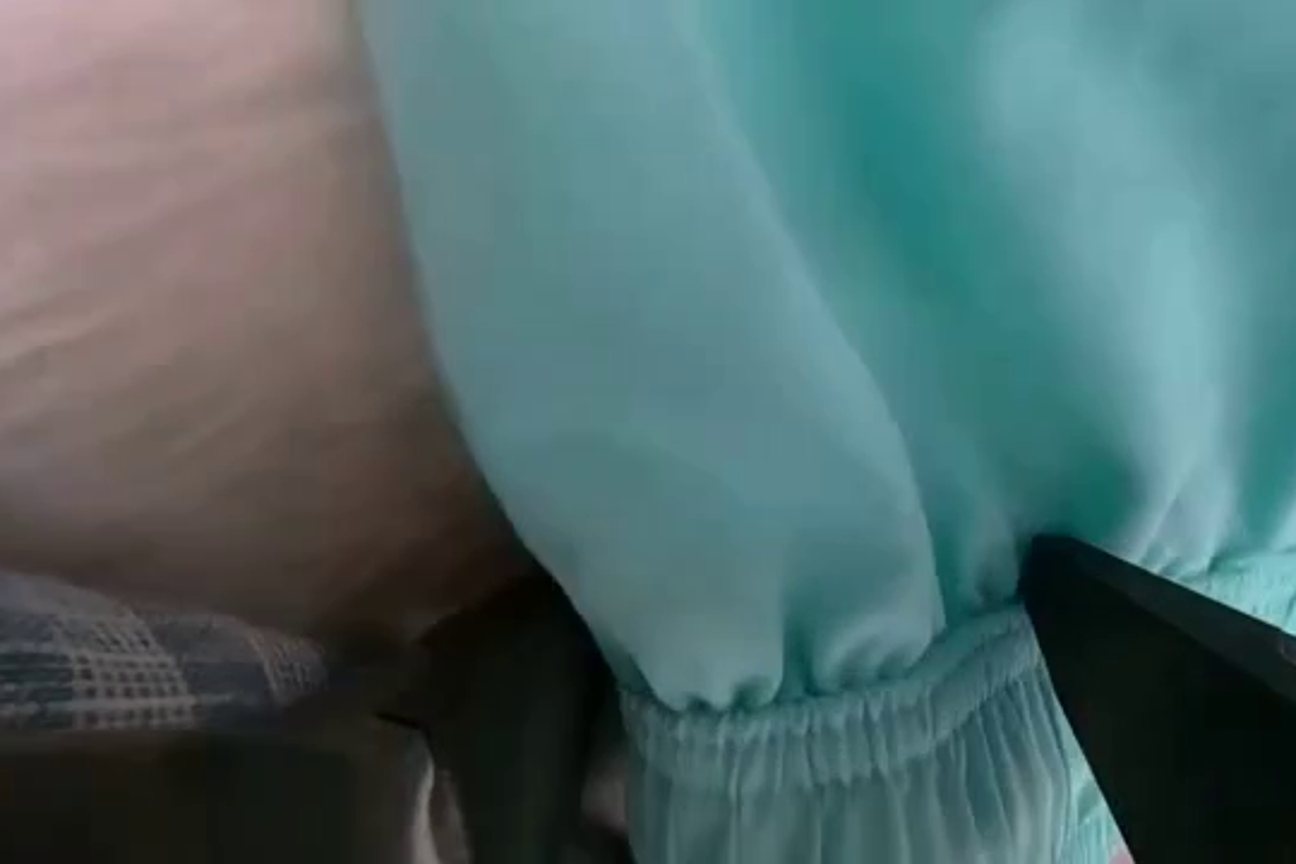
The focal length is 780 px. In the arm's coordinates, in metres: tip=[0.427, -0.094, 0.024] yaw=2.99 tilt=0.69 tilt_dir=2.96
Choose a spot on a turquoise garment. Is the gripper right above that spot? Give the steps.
Turquoise garment: pixel (922, 279)
Where the gripper would land: (822, 576)
Gap right in the picture ~ 0.005 m
Gap up in the picture ~ 0.042 m
Picture right, in the arm's axes = (cos(yaw), sin(yaw)) = (cos(2.99), sin(2.99)) = (-0.989, 0.151)
Picture up, in the arm's axes = (-sin(yaw), cos(yaw)) = (-0.151, -0.989)
Move = gap right * picture right + gap up * picture up = 0.005 * (-0.989, 0.151) + 0.042 * (-0.151, -0.989) = (-0.011, -0.041) m
Target = tip + move = (0.427, -0.094) + (-0.011, -0.041) = (0.416, -0.135) m
Distance to move = sqrt((-0.011)**2 + (-0.041)**2) = 0.042 m
Lined up (within 0.02 m)? 0.042 >= 0.02, so no
